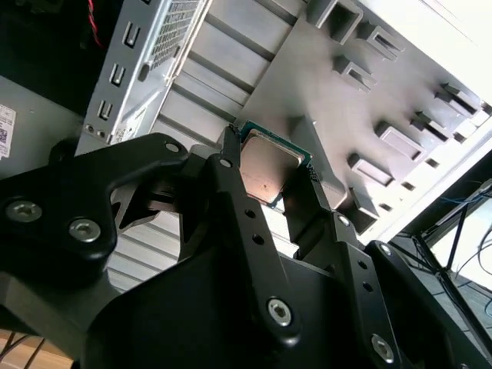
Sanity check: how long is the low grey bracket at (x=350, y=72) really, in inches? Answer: ~1.8 in
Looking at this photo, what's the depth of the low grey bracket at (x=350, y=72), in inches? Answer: ~11.6 in
